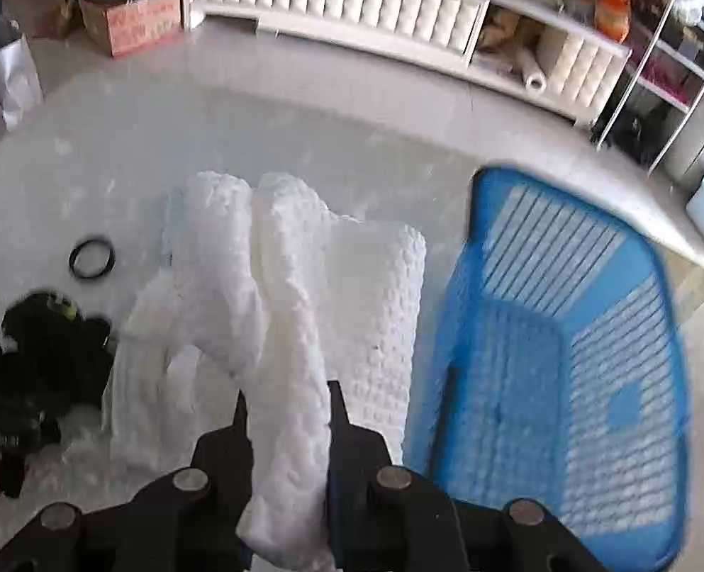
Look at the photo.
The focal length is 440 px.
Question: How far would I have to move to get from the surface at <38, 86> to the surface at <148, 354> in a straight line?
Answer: Around 90.1 centimeters

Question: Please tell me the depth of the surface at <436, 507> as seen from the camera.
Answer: Around 7.0 centimeters

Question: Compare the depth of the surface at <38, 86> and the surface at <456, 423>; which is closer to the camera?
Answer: The surface at <456, 423>

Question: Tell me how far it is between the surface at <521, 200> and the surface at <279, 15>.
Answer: Around 147.0 centimeters

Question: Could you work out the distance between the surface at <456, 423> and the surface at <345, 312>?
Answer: Around 9.5 centimeters

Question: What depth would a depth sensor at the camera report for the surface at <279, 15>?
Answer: Around 137.5 centimeters

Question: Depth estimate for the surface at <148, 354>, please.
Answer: Around 30.3 centimeters

